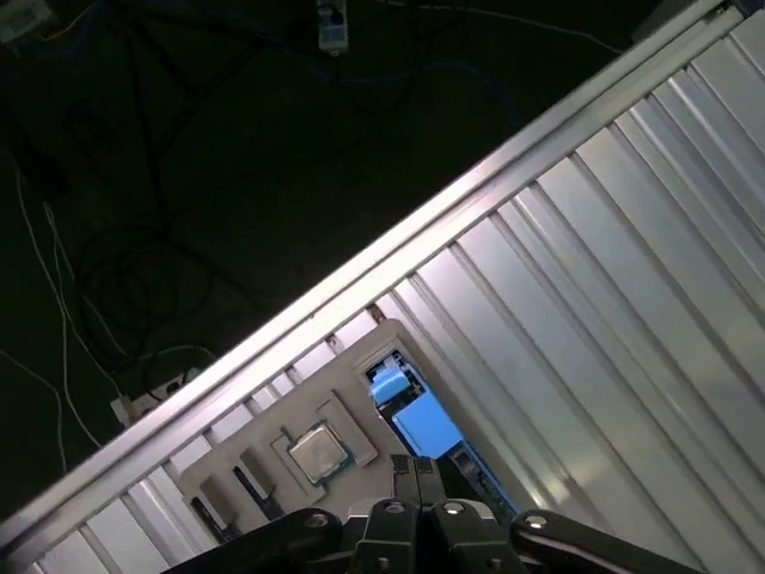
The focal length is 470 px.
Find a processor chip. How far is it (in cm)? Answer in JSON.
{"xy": [319, 455], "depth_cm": 34.4}
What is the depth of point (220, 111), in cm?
120.6
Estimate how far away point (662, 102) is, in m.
0.376
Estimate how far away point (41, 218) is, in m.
1.208
